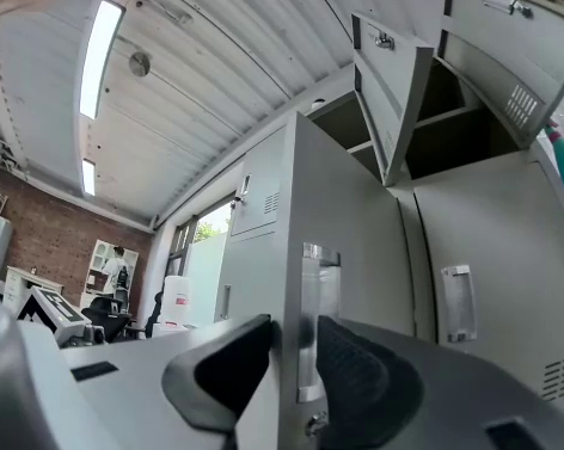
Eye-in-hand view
Between the surface at (209, 265) and the surface at (201, 98), the lens is nearest to the surface at (201, 98).
Between the surface at (224, 74) and the surface at (182, 148), the lens is nearest to the surface at (224, 74).
Between the surface at (353, 143) and the surface at (380, 167), the lens is nearest to the surface at (380, 167).
